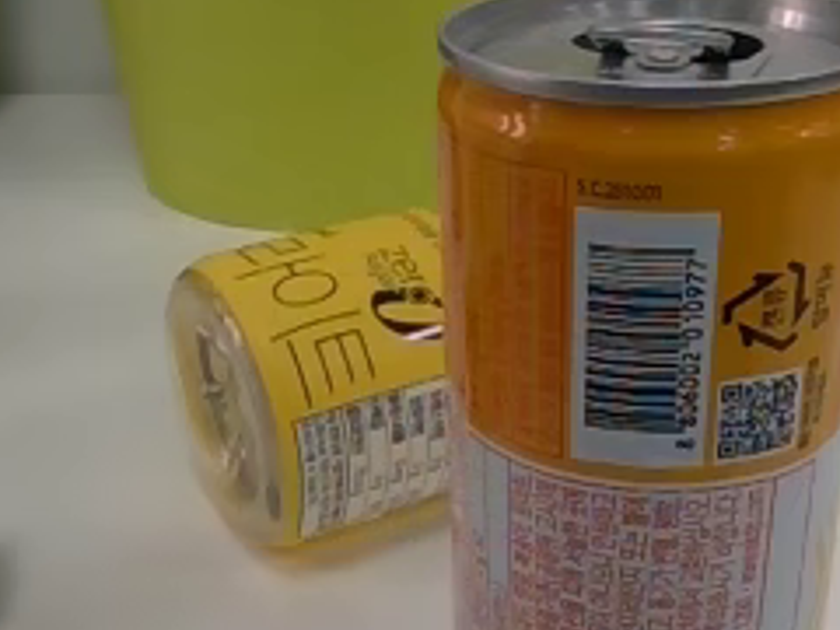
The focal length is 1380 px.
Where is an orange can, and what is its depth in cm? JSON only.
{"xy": [659, 264], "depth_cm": 14.3}
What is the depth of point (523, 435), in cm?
16.0
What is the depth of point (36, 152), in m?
0.553
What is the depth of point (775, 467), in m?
0.159
